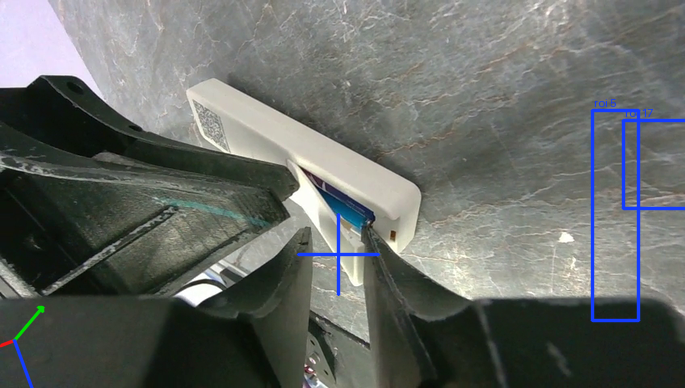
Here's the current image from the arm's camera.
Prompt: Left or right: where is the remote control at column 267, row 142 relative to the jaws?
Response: Looks like left.

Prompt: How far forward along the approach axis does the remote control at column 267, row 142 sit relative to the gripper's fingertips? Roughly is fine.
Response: The remote control at column 267, row 142: 4 centimeters.

